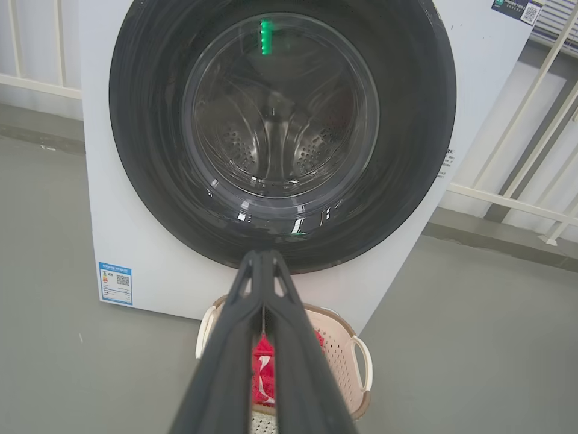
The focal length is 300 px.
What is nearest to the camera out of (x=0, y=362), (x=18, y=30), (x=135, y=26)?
(x=135, y=26)

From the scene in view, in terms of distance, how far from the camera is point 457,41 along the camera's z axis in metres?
0.392

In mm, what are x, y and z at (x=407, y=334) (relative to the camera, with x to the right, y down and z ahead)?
(302, 300, 789)

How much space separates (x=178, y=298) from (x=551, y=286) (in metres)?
1.440

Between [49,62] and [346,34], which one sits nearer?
[346,34]

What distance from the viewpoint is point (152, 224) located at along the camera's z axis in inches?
19.66

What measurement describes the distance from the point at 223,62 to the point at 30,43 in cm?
105.1

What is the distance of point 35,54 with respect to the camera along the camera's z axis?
0.937 m

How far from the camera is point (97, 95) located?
391mm

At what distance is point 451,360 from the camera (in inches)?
29.64

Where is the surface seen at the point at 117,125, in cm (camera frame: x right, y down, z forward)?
(-23.8, -12.7, 38.4)

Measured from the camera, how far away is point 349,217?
0.479m

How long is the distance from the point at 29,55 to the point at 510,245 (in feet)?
6.932

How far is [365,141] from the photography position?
0.450m

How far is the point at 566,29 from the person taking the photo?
1114 millimetres

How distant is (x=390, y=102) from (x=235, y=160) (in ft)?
0.815

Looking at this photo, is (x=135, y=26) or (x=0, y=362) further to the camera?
(x=0, y=362)

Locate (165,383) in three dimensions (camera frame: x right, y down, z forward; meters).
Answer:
(-0.219, 0.296, 0.509)

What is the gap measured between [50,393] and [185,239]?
13.08 inches

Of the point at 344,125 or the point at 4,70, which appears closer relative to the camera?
the point at 344,125

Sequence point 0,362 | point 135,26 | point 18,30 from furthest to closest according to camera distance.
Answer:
point 18,30 > point 0,362 > point 135,26

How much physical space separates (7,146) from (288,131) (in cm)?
118.7

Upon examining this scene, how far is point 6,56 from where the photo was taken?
924mm
